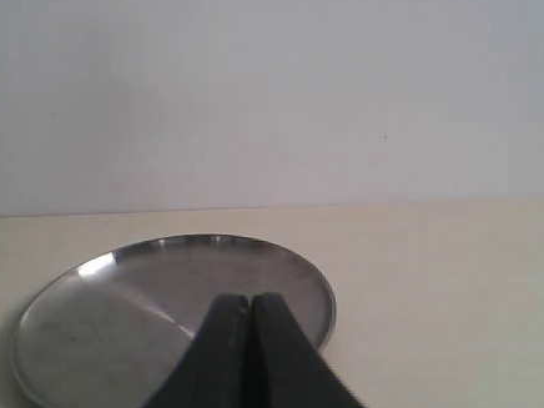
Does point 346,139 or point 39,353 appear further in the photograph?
point 346,139

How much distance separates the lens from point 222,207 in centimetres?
70.3

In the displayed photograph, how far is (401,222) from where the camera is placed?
0.650 m

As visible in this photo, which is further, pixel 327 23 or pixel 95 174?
pixel 95 174

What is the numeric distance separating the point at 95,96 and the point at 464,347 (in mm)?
431

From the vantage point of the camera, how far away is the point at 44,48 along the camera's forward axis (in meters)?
0.616

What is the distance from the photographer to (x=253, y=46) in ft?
2.028

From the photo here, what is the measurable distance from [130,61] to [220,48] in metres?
0.094

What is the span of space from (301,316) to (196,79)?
0.916 feet

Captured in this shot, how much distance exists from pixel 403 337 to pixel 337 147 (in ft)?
0.837

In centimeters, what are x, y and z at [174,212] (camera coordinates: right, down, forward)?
(-11.2, 1.0, 70.0)

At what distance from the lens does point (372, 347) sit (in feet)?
1.532

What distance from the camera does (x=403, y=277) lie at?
0.553m

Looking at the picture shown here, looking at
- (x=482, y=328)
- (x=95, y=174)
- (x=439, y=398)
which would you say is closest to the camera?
(x=439, y=398)

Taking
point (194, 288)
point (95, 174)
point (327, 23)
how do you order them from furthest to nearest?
1. point (95, 174)
2. point (327, 23)
3. point (194, 288)

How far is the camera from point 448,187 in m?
0.696

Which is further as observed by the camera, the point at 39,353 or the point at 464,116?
the point at 464,116

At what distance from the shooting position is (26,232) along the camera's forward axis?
66.9cm

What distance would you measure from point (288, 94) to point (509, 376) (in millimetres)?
343

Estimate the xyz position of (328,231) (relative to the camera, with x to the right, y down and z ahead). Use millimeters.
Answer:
(58, 28, 641)

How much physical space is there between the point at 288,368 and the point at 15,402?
407mm

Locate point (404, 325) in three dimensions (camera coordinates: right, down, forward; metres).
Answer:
(0.103, 0.093, 0.490)

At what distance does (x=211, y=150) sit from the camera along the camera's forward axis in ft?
2.207
